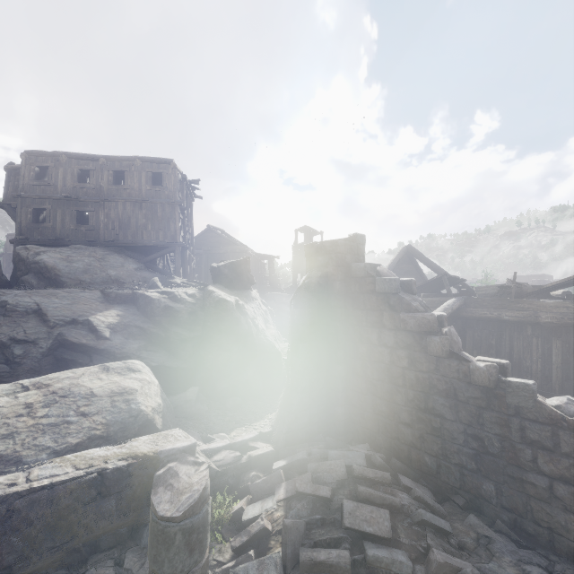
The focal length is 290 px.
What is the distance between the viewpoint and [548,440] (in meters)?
4.54

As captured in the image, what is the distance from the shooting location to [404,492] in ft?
17.1

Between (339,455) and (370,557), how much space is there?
1.98m

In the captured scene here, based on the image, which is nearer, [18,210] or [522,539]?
[522,539]

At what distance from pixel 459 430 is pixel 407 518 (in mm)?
1887

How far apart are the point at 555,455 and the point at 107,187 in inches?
916

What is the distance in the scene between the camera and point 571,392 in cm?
866

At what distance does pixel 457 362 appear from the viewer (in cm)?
555

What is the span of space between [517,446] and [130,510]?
21.5 ft

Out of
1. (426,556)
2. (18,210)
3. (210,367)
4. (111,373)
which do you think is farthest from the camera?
(18,210)

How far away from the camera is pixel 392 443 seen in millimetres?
6523

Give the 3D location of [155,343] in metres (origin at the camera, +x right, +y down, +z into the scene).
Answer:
(-5.65, 2.41, 12.34)

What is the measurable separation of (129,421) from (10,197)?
21873 mm

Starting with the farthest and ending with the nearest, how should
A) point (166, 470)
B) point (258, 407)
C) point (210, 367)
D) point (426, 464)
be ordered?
point (210, 367), point (258, 407), point (426, 464), point (166, 470)

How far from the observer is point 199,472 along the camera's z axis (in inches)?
116

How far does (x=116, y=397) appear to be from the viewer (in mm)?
7254

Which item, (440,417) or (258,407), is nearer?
(440,417)

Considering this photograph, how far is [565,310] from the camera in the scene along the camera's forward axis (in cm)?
887

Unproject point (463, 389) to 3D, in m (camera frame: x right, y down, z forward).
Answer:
(3.36, 1.96, 5.47)

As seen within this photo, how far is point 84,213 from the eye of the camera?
20.4 meters

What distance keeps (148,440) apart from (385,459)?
468 cm

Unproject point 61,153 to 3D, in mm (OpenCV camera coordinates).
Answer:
(-14405, -8505, 18328)
